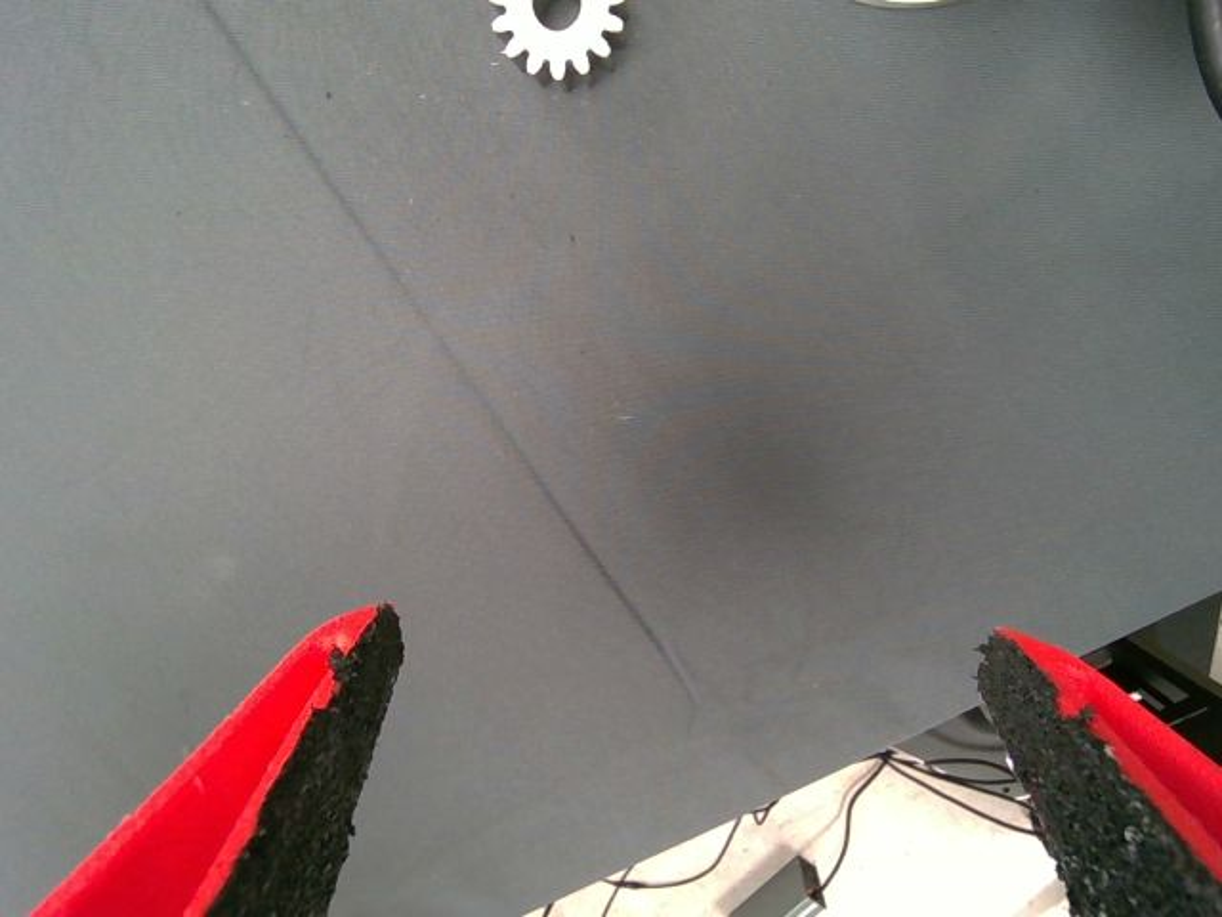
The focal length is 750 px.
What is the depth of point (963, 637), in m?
0.308
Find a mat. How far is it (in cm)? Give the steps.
Location: (573, 480)
Edges: (611, 63), (611, 868)
Apparent span = 868 − 63 = 805 px
True span ≈ 33.9 cm
Depth = focal length × true span / apparent span = 750 × 33.9 / 805 = 31.6 cm
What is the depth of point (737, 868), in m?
1.437
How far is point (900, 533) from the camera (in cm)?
29.5
